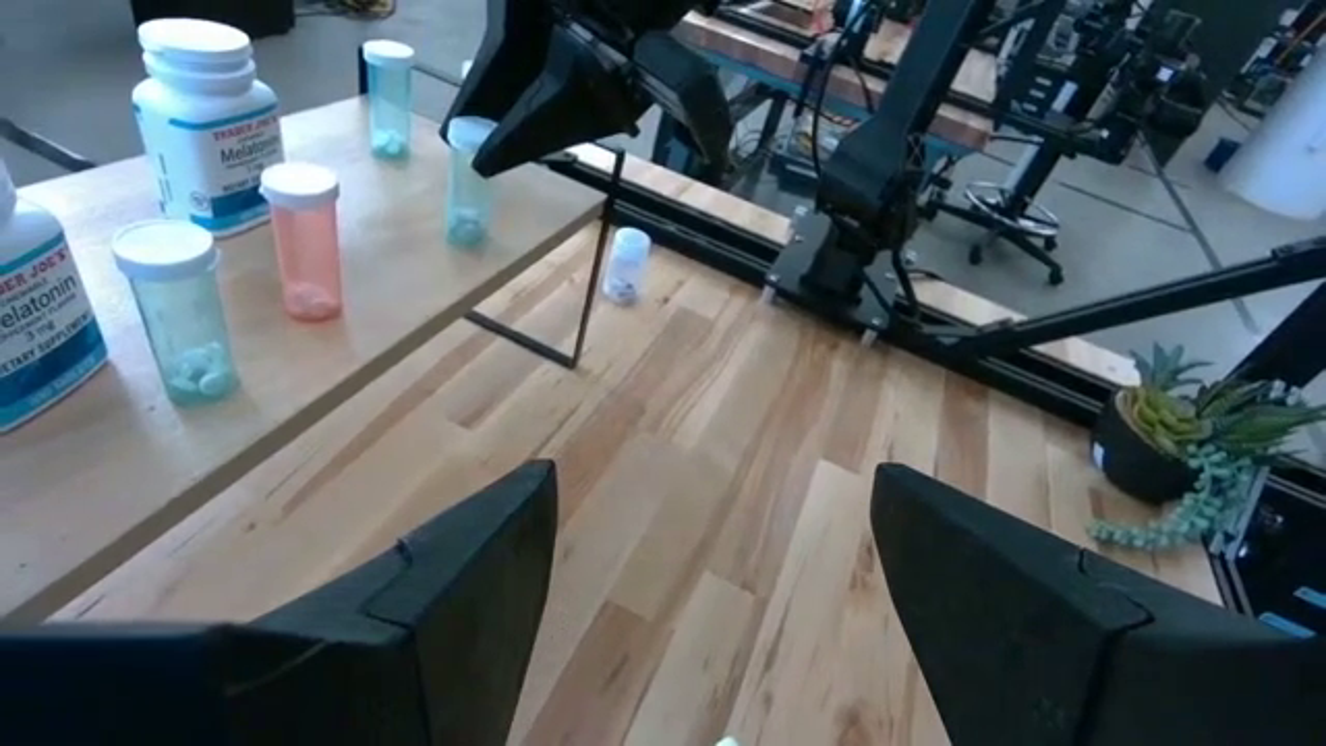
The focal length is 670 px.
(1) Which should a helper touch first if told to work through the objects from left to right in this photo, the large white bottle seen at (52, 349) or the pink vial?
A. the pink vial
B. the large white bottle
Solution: B
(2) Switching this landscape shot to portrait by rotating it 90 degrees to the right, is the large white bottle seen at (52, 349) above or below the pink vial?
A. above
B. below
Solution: A
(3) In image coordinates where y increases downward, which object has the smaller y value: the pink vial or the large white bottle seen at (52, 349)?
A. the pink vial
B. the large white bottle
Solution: A
